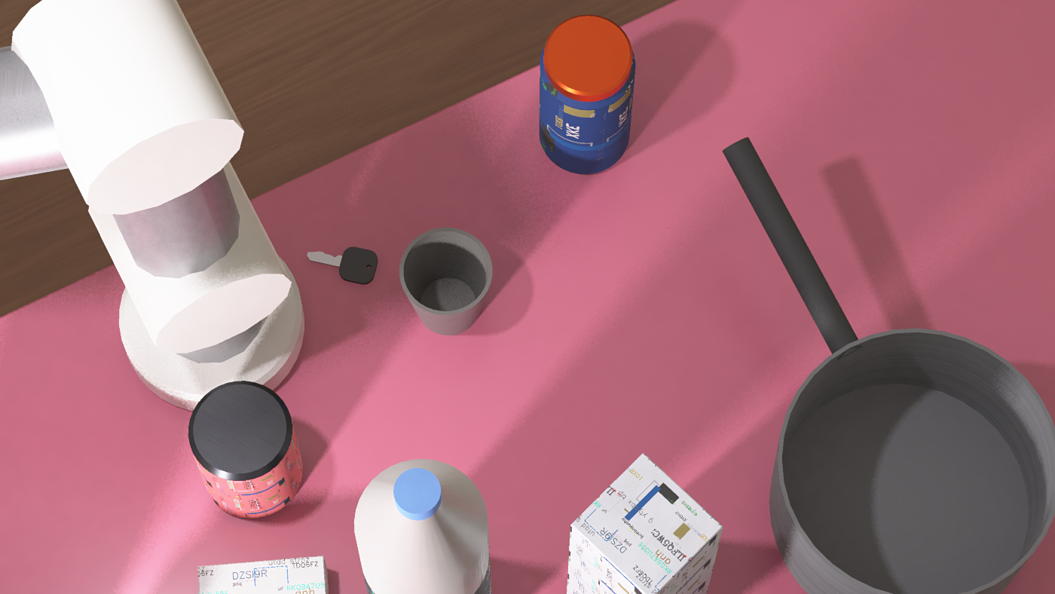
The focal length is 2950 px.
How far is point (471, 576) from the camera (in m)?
1.947
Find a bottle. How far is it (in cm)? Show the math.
Position in the image: (423, 531)
Edge pixels: (354, 526), (487, 526)
Size in the image = 487 - 354 = 133 px
True size ≈ 8.7 cm
Depth = focal length × true size / size in the image = 2950 × 8.7 / 133 = 193.0 cm
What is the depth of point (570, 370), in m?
2.213
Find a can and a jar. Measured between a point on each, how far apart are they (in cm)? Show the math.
Can: at (246, 449), depth ≈ 207.8 cm
Jar: at (586, 94), depth ≈ 212.3 cm
Offset across the image ≈ 35.0 cm
Depth offset = 212.3 - 207.8 = 4.5 cm
Total distance = √(offset across the image² + depth offset²) = √(35.0² + 4.5²) = 35.3 cm
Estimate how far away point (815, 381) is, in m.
2.113
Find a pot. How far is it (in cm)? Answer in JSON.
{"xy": [900, 447], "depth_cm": 218.9}
